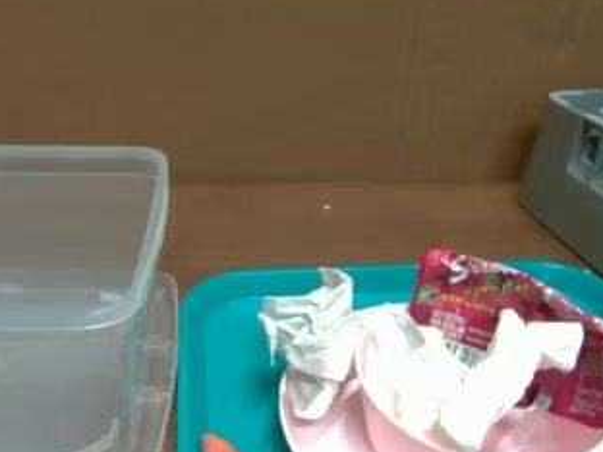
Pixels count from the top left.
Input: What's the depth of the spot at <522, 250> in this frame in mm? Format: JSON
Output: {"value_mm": 524}
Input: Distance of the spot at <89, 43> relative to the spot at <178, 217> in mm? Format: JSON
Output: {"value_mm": 170}
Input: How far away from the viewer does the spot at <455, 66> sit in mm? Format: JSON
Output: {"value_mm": 596}
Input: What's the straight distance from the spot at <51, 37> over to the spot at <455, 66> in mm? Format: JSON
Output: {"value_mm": 362}
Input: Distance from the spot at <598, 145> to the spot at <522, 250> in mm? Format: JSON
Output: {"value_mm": 100}
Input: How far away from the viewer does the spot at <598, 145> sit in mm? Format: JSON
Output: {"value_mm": 511}
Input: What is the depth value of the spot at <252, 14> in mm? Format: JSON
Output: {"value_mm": 554}
